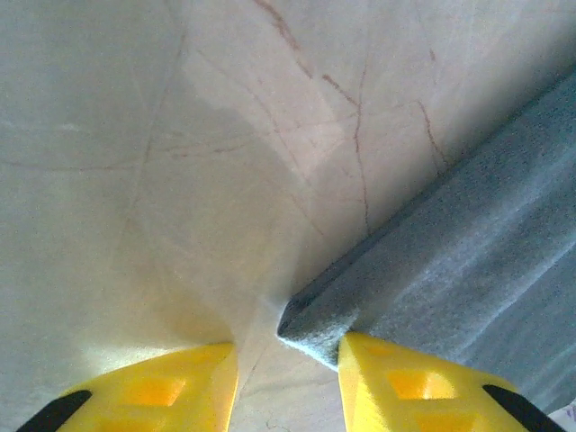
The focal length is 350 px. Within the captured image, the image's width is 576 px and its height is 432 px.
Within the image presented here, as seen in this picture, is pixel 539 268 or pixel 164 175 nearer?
pixel 164 175

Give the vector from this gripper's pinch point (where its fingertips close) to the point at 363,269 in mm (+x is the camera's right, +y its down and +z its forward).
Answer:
(18, -23, -8)

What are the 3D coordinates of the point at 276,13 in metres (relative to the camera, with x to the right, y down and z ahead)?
(-0.001, -0.029, 0.049)

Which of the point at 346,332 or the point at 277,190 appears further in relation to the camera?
the point at 346,332

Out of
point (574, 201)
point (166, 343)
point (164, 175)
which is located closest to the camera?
point (164, 175)

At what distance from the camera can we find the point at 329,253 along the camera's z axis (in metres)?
0.08

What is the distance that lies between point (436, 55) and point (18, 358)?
0.09 m

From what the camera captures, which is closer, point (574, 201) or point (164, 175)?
point (164, 175)

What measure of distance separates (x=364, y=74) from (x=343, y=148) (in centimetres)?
1.4

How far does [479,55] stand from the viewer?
68mm

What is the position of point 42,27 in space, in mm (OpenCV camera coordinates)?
(-28, -22, 40)

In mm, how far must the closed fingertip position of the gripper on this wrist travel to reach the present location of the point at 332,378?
35

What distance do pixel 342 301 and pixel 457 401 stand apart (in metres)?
0.03

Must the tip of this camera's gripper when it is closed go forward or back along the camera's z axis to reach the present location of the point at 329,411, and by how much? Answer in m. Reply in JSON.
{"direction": "forward", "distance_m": 0.040}

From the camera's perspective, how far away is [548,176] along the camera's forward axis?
0.09m

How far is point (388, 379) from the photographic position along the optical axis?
0.07 m

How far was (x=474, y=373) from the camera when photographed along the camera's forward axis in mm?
67

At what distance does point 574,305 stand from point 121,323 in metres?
0.20

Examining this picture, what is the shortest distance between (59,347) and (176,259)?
0.03 meters

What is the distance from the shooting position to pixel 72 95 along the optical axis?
45 millimetres

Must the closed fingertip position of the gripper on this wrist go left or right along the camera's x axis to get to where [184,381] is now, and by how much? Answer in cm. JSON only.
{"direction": "left", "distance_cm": 2.0}

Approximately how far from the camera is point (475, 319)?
0.12 meters

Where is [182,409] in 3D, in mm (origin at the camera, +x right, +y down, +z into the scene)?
(-16, 31, 57)

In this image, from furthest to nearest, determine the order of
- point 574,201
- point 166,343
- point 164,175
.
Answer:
point 574,201 → point 166,343 → point 164,175

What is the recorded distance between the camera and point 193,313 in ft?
0.24

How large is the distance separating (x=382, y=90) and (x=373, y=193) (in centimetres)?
2.2

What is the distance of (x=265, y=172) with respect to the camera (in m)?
0.06
